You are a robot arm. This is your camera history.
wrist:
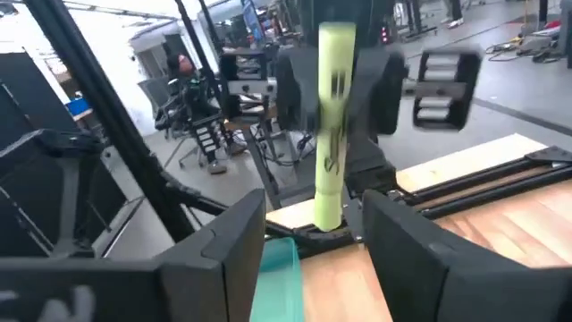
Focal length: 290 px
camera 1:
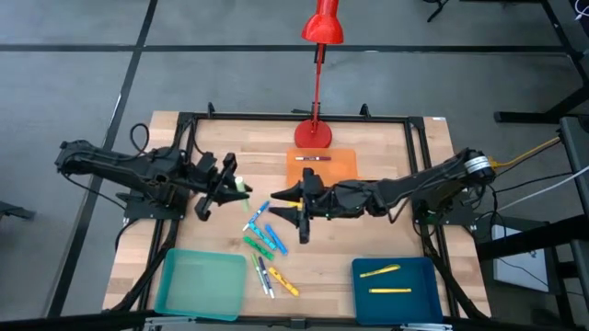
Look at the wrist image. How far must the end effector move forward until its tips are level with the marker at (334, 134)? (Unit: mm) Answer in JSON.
{"result_mm": 57}
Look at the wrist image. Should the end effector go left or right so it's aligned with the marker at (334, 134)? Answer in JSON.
{"result": "right"}
